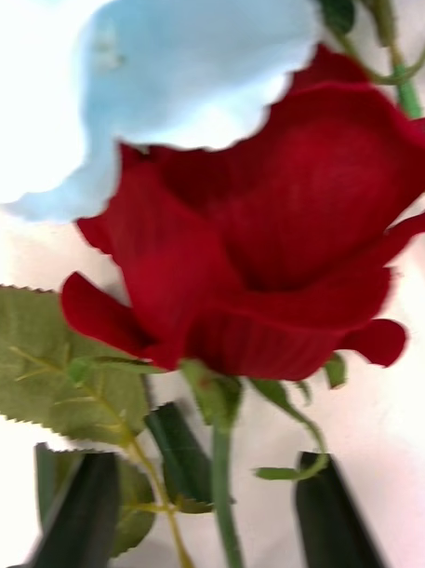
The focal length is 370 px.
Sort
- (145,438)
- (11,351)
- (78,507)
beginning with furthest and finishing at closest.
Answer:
1. (145,438)
2. (11,351)
3. (78,507)

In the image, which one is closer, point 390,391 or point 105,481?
point 105,481

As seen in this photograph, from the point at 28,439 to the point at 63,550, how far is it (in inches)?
2.27

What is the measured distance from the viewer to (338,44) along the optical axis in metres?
0.110

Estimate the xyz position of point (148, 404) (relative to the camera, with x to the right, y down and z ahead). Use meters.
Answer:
(-0.022, 0.041, 0.124)

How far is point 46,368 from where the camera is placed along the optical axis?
4.27 inches

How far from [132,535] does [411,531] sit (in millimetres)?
117

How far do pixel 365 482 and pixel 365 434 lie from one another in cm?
2.2

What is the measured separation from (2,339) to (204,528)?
0.339 ft

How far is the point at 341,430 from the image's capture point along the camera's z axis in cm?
13.9

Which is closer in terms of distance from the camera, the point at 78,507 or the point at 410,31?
the point at 78,507

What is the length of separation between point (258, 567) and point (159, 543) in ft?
0.140

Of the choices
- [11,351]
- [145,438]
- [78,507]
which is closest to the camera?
[78,507]

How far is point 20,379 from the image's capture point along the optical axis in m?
0.107

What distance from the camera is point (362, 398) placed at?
0.137m

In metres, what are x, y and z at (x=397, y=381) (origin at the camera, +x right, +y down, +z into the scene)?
(0.070, 0.037, 0.138)

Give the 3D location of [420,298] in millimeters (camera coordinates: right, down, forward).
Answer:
(76, 5, 133)

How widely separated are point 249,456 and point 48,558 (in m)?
0.079

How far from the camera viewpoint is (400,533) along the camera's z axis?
0.152 m

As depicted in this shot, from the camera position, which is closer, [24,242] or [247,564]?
[24,242]

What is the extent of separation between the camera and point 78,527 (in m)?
0.079

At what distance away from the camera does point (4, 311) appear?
10.0 centimetres

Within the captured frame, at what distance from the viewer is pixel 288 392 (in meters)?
0.132
